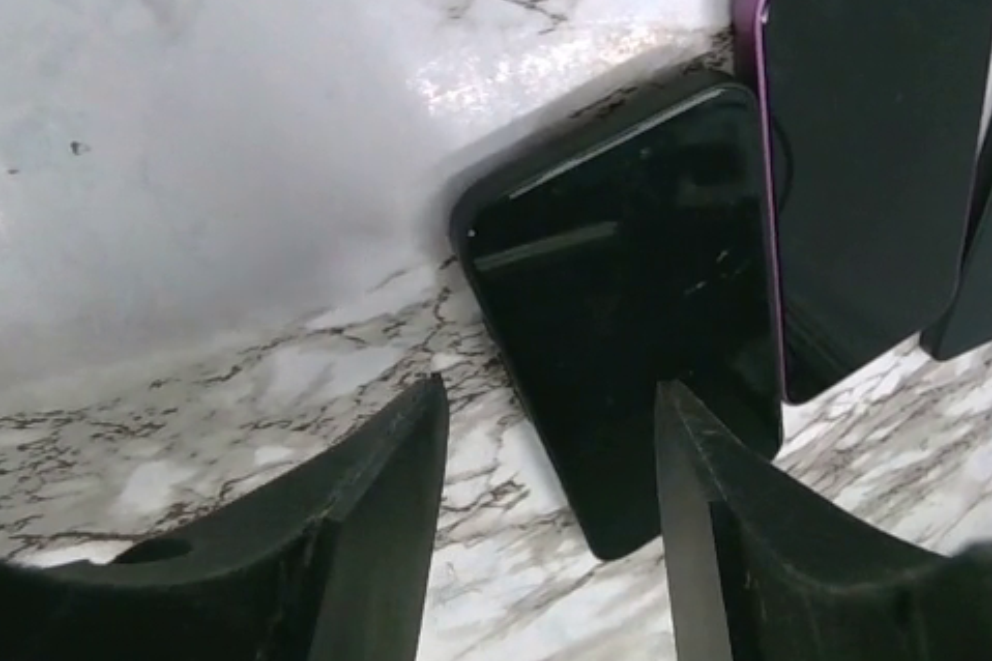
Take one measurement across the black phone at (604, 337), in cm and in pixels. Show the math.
Real size ≈ 7.1 cm
Endpoints: (514, 380), (768, 260)
Apparent size = √((768 - 514)² + (380 - 260)²) = 281 px
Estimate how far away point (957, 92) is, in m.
0.20
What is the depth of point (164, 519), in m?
0.17
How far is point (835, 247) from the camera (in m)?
0.22
